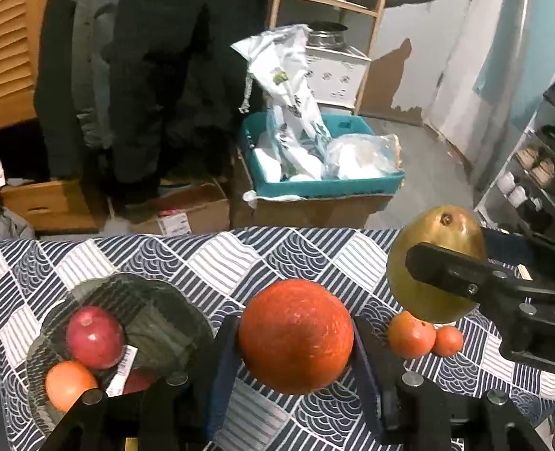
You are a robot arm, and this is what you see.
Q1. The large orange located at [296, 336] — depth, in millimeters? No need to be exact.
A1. 92mm.

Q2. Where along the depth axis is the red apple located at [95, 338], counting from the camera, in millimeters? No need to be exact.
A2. 250mm.

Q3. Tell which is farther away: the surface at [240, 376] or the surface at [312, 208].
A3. The surface at [312, 208].

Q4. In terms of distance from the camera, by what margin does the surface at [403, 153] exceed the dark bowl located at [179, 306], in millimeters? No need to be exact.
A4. 1193mm.

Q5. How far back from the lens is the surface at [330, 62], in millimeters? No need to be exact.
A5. 696mm.

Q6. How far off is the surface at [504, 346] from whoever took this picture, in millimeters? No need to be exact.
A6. 73mm.

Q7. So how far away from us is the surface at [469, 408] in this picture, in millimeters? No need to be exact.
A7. 58mm.

